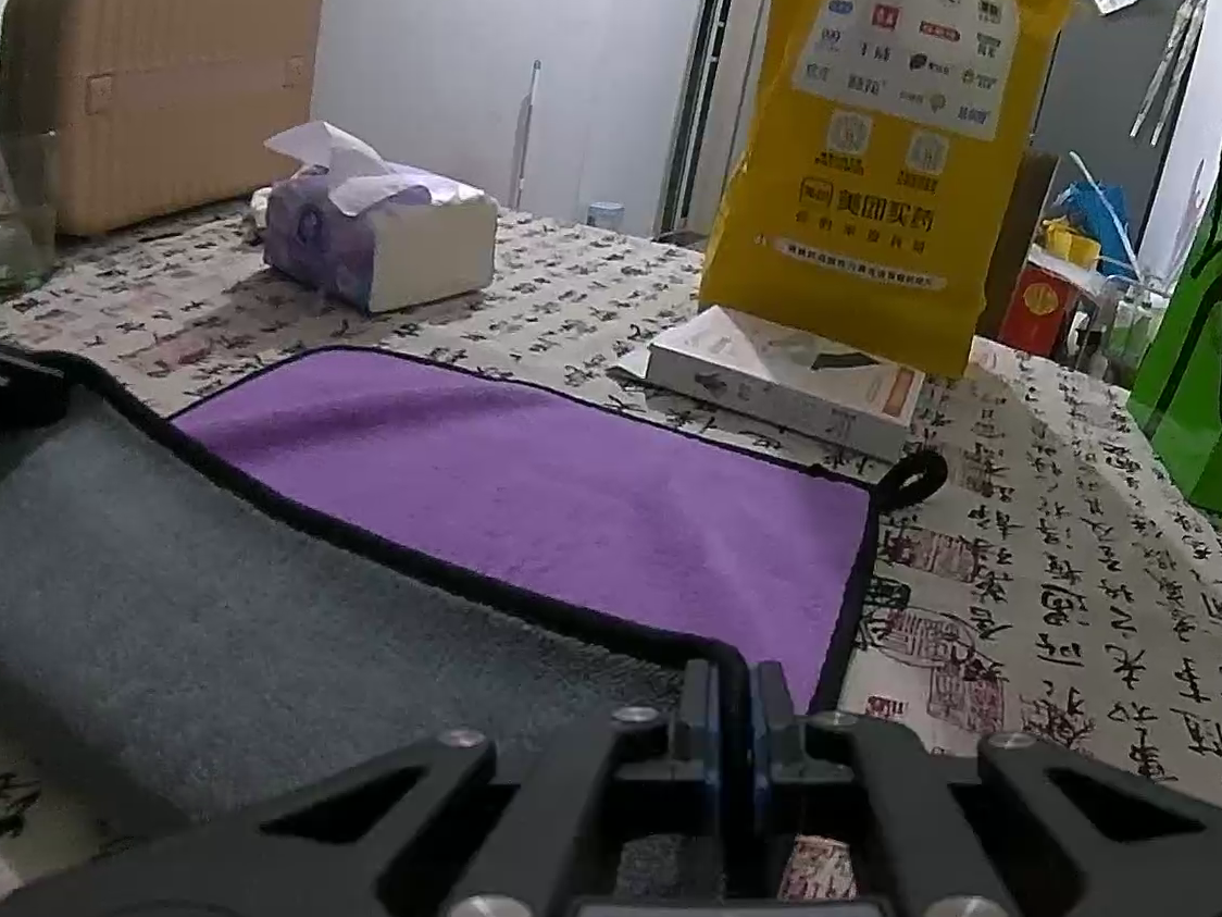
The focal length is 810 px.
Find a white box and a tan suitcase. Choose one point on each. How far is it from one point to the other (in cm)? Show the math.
White box: pixel (781, 375), depth ~ 39.0 cm
Tan suitcase: pixel (164, 65), depth ~ 45.6 cm
Gap in the image plane ~ 54.9 cm
Depth gap = 45.6 - 39.0 = 6.6 cm
Straight-line distance = sqrt(gap in the image plane**2 + depth gap**2) = sqrt(54.9**2 + 6.6**2) = 55.3 cm
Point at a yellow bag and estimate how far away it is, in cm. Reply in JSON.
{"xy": [920, 2], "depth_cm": 37.4}
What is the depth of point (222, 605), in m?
0.173
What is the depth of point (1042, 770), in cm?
7.8
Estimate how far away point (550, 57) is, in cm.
256.6
